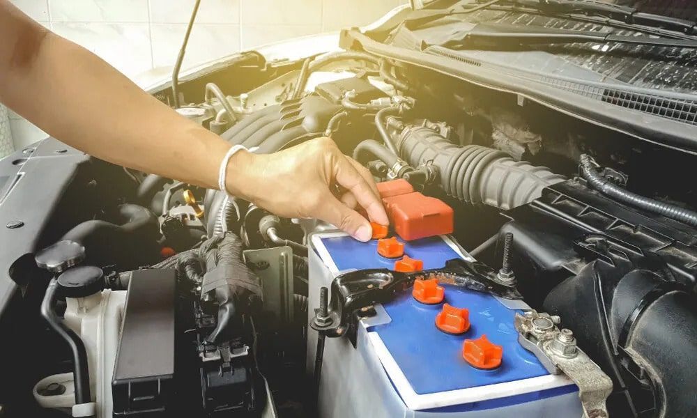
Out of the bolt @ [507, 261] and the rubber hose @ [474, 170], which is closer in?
The bolt
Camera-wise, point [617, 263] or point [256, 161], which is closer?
Point [617, 263]
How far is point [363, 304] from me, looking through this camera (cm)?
~65.5 centimeters
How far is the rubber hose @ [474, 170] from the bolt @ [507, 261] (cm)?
~25.4 centimeters
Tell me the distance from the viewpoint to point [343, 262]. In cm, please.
~73.8 centimeters
